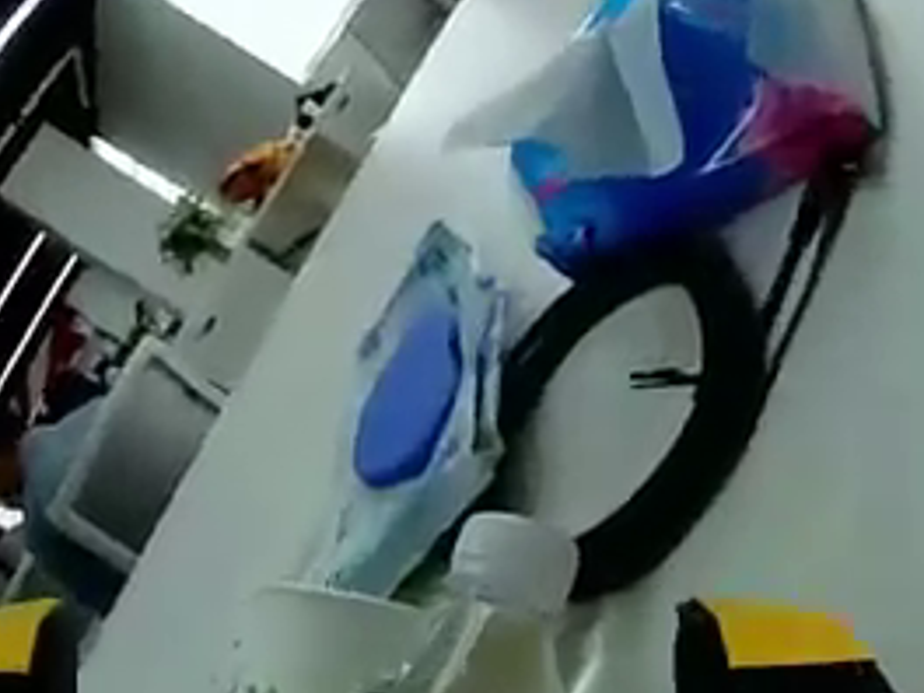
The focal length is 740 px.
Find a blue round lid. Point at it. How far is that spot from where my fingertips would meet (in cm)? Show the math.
Where the fingertips would meet: at (382, 552), depth ≈ 12.4 cm
Blue round lid: at (411, 404), depth ≈ 34.9 cm
Forward = object depth - fingertip depth = 34.9 - 12.4 = 22.5 cm
Right of the fingertips ≈ 0.9 cm
Down from the fingertips ≈ 1.5 cm
Total distance = sqrt(forward^2 + right^2 + down^2) = sqrt(22.5^2 + 0.9^2 + 1.5^2) = 22.6 cm
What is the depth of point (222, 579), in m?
0.550
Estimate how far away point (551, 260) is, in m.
0.293
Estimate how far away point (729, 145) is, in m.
0.219
